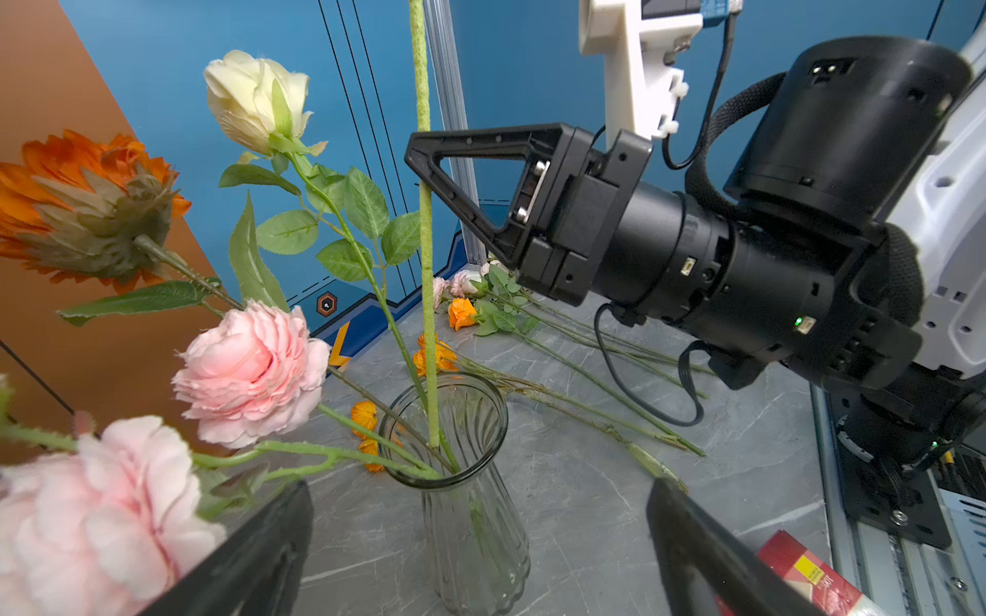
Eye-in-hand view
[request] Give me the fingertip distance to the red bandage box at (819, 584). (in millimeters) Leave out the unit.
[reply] 375
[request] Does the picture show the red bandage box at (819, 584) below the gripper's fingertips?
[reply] yes
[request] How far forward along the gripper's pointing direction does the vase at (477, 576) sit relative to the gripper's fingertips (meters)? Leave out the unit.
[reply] 0.106
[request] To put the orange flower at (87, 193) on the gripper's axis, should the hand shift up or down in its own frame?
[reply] up
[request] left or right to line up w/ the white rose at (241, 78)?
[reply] left
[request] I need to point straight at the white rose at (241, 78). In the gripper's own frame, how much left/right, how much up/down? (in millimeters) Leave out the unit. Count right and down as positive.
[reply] (-165, -111)
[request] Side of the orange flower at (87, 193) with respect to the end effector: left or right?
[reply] left
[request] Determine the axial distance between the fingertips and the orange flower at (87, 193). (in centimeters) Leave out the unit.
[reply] 12.0
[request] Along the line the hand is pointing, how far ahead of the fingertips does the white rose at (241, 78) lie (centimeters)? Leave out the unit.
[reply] 22.5
